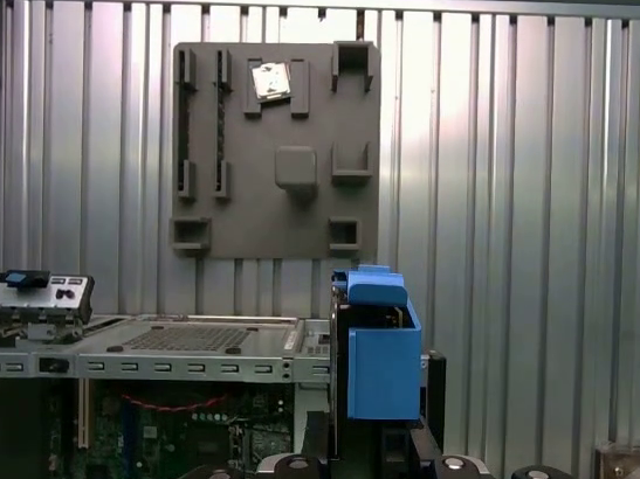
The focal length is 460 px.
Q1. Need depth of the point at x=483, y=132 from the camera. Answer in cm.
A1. 47.7 cm.

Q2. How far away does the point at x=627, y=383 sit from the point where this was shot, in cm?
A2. 46.9 cm.

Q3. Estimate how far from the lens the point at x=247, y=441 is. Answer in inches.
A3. 17.8 in.

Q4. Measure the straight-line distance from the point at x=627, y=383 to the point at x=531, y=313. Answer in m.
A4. 0.129 m.

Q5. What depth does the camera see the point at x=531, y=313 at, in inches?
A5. 18.6 in.

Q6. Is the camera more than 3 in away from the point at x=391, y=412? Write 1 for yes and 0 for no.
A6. 1

